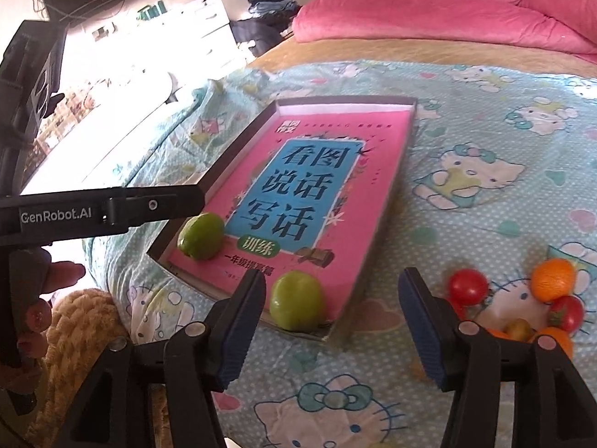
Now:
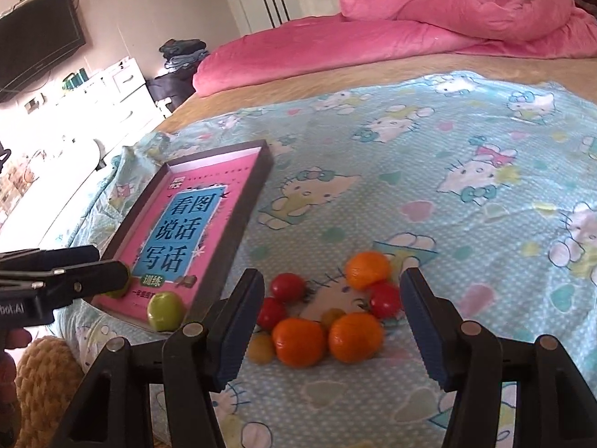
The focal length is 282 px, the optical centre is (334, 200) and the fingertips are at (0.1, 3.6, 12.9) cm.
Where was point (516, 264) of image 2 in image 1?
out of view
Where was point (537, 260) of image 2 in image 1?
out of view
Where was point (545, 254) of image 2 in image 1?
out of view
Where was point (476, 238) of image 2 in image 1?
out of view
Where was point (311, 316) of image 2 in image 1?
[490, 324]
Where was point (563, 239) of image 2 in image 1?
out of view
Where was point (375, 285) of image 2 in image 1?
[565, 298]
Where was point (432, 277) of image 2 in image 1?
out of view
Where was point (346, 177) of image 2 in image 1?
[509, 163]
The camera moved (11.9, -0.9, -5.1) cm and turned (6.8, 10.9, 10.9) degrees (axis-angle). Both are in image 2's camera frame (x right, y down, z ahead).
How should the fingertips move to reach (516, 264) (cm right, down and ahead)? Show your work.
Match in image 1: out of view, so can't triangulate
Depth by eye ≈ 20.2 cm
Right of the camera ≈ 15.8 cm
Down from the camera ≈ 5.5 cm
From the fingertips = (right, down, depth) − fingertips = (15.8, 5.5, 20.2) − (0.1, 3.6, 12.9) = (15.7, 1.9, 7.3) cm
Between the fingers? no
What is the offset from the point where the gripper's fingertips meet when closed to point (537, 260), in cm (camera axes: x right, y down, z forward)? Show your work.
Match in image 1: out of view, so can't triangulate
Depth by eye ≈ 19.6 cm
Right of the camera ≈ 17.9 cm
Down from the camera ≈ 5.2 cm
From the fingertips = (right, down, depth) − fingertips = (17.9, 5.2, 19.6) − (0.1, 3.6, 12.9) = (17.8, 1.6, 6.7) cm
Between the fingers? no
